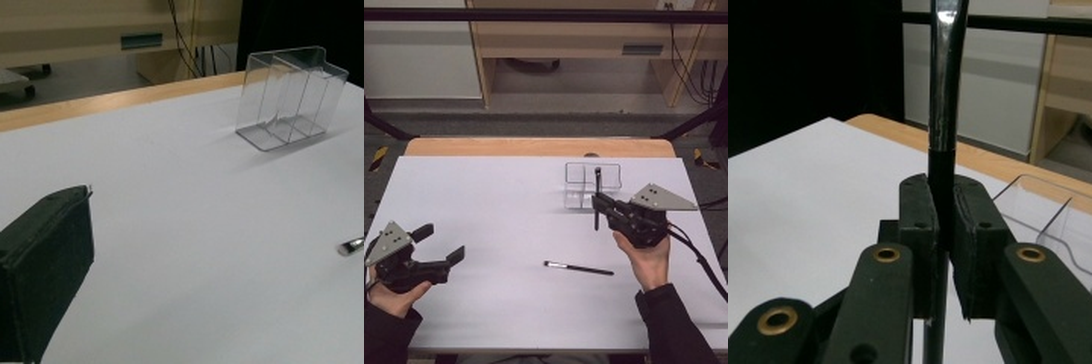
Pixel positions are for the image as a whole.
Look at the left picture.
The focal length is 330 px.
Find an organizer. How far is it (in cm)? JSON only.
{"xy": [289, 97], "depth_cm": 36.7}
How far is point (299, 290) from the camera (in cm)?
24.9
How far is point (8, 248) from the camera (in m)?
0.061
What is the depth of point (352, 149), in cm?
42.8
